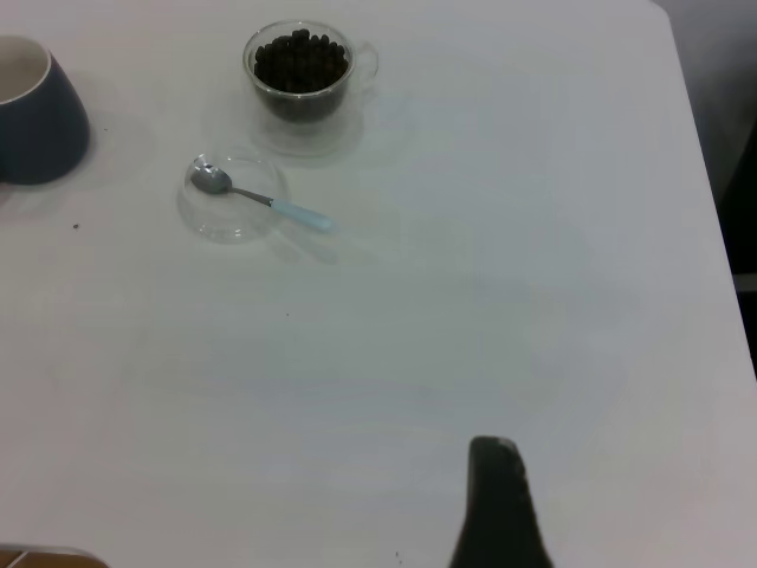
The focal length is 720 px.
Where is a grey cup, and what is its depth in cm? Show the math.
Position in the image: (36, 114)
Endpoints: (45, 47), (45, 182)
Span in the image = 182 - 47 = 135 px
Physical span ~ 10.1 cm
Depth = focal length * physical span / span in the image = 720 * 10.1 / 135 = 53.9 cm
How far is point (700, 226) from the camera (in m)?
0.577
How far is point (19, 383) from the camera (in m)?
0.494
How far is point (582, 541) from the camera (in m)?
0.447
